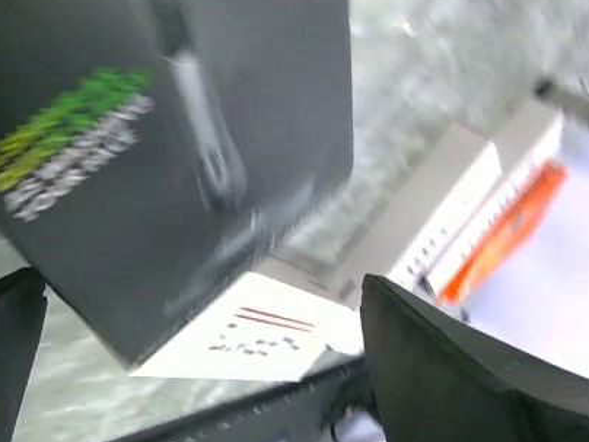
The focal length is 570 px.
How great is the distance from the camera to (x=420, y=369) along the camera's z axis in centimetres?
10.9

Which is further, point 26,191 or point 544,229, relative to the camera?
point 544,229

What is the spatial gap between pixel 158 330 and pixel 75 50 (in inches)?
3.30

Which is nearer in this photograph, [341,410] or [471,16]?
[471,16]

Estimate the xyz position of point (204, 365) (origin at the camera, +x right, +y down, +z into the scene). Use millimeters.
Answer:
(-40, 63, 248)

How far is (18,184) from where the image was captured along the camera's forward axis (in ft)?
0.340

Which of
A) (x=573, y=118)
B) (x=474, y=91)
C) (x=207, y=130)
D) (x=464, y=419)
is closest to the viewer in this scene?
(x=464, y=419)

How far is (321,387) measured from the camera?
1.715 ft

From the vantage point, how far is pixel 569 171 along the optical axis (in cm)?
83.2

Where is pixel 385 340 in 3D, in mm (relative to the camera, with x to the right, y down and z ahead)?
(20, 27, 132)

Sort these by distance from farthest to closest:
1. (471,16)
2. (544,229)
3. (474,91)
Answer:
(544,229) → (474,91) → (471,16)

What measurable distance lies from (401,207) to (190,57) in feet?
0.919

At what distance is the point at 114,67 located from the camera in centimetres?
10.2

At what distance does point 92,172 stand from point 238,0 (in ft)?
0.150

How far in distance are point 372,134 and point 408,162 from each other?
2.71 inches

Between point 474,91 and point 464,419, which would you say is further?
point 474,91

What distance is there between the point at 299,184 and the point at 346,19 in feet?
0.156

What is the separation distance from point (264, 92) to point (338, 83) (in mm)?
29

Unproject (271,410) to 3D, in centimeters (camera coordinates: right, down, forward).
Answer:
(-1.9, 15.2, 46.0)

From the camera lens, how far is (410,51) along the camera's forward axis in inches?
11.63

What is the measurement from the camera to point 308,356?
0.343 metres

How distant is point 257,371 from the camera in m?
0.299

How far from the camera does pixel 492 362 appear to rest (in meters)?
0.093
